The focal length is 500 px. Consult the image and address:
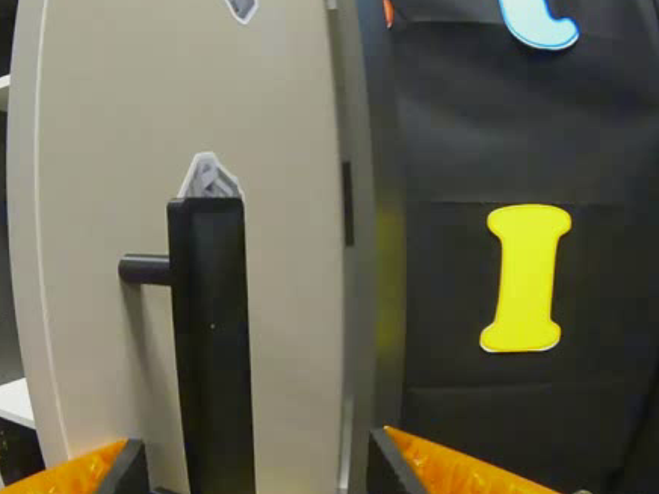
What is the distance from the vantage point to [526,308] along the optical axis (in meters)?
0.862

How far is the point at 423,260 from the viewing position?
0.882m

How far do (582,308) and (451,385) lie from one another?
1.008 ft

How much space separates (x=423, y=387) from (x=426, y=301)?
0.639ft

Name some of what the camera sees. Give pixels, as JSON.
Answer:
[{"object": "black handle", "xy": [210, 379]}]

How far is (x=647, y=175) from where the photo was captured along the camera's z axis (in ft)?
2.626

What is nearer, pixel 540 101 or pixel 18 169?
pixel 18 169

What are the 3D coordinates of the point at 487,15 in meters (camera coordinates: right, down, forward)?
(0.335, -0.505, 0.824)

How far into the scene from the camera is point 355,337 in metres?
0.325

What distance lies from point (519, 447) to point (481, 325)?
329mm

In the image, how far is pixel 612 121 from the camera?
80.4cm

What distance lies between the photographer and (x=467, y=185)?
0.860m

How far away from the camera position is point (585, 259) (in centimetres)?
83.8

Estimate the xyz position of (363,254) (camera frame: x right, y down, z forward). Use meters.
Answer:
(0.023, 0.006, 0.320)

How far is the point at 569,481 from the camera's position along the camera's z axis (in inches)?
33.95

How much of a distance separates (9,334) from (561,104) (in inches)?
40.71

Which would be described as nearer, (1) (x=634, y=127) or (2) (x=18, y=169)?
(2) (x=18, y=169)
